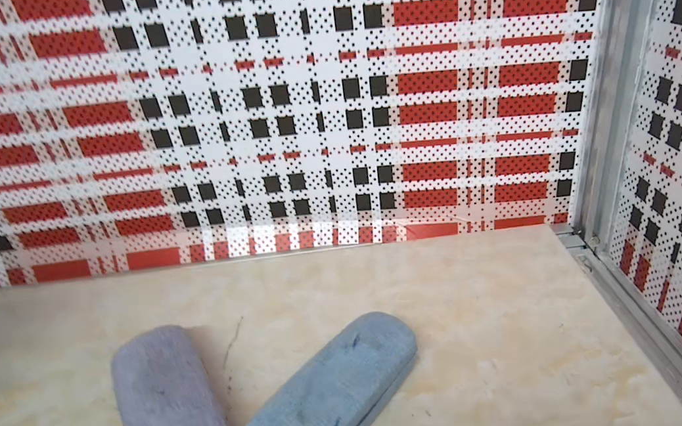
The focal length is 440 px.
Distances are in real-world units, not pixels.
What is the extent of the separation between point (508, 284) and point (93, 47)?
481 mm

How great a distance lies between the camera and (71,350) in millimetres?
475

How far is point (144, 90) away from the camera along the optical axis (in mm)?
498

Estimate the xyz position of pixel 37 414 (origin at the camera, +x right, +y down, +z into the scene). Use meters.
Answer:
(-0.257, 0.162, 0.407)

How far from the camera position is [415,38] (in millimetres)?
467

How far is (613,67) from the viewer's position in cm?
44.3

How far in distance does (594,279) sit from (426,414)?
0.268 m

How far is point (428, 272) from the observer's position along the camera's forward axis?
19.57 inches

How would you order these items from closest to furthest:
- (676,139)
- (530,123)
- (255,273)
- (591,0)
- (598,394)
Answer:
(598,394), (676,139), (591,0), (530,123), (255,273)

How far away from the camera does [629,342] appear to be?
0.361m

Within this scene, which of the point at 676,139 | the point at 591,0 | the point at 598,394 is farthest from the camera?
the point at 591,0

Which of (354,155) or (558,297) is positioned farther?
(354,155)

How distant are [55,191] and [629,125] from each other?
64.7cm

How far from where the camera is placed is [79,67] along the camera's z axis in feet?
1.600

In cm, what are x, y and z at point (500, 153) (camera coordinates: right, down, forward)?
(19.6, -6.7, 51.8)

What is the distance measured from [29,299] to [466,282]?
1.701 ft

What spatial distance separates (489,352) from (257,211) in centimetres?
31.9

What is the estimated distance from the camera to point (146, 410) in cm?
33.7

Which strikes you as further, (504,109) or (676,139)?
(504,109)

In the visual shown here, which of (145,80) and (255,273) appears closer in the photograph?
(145,80)

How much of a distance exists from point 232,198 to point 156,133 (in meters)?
0.104

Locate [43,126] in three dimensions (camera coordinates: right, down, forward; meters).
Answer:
(-0.311, -0.084, 0.515)

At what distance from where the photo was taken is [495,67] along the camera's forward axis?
1.566ft
